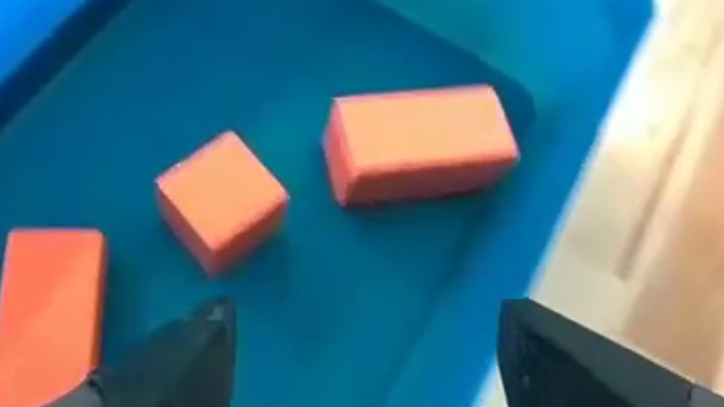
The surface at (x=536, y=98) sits 28.5 cm from the camera.
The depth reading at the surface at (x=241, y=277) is 22.9 cm.
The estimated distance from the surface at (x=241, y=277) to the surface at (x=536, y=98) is 14.4 cm.
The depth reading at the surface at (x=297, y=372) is 21.9 cm.
